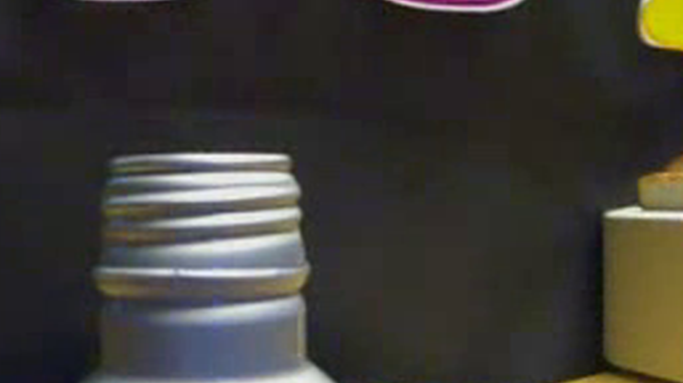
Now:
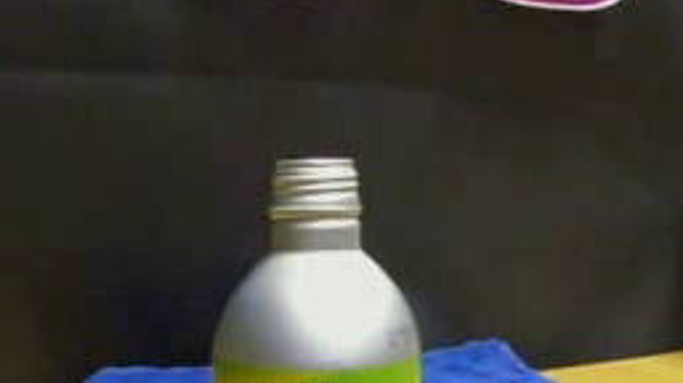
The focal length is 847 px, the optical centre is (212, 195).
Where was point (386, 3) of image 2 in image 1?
[257, 11]
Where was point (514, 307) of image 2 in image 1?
[406, 345]
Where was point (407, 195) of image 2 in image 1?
hidden
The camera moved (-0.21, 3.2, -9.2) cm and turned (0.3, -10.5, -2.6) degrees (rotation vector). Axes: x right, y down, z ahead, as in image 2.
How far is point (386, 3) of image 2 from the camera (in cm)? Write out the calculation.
Match in image 1: (257, 11)
Lens distortion: too large to triangulate
Estimated depth ≈ 60.0 cm
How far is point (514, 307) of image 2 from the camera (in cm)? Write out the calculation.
Match in image 1: (406, 345)
Lens distortion: too large to triangulate
Estimated depth ≈ 59.8 cm
